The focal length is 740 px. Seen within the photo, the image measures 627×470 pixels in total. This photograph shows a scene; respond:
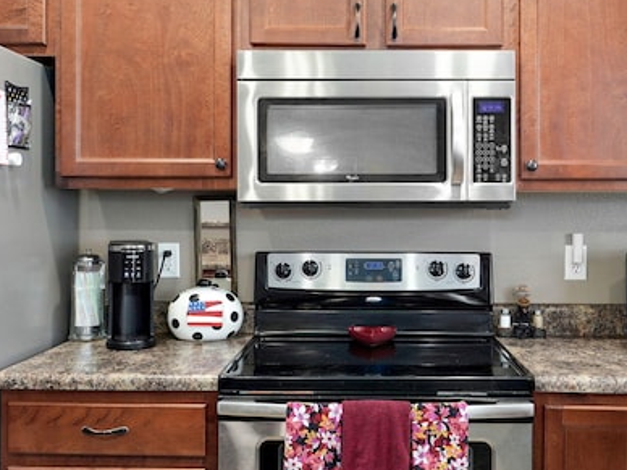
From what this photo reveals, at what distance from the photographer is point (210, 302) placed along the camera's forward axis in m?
2.38

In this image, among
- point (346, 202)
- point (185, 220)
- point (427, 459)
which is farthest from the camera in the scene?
point (185, 220)

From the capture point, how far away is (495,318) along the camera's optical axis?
8.21 ft

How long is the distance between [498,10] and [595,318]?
109 cm

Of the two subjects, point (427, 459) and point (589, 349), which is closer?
point (427, 459)

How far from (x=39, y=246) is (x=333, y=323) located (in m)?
0.94

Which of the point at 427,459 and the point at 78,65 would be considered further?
the point at 78,65

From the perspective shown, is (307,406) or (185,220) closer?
(307,406)

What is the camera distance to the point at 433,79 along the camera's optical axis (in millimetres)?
2147

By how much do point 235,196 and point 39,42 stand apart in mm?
771

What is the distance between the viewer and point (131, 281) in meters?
2.25

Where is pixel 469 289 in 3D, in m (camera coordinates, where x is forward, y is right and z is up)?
(2.44, 0.52, -0.18)

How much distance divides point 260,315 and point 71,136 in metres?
0.82

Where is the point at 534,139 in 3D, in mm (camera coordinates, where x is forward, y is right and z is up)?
(2167, 666, 287)

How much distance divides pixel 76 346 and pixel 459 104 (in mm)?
1385

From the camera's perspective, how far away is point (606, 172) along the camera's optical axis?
216 centimetres

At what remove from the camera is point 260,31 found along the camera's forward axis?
221cm

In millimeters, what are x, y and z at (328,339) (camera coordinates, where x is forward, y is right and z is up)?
(2445, 53, -344)

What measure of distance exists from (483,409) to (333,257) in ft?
2.59

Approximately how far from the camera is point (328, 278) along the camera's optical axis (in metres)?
2.48

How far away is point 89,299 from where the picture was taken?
240 cm

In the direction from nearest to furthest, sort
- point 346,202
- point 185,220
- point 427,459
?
point 427,459, point 346,202, point 185,220

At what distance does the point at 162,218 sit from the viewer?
2608 mm
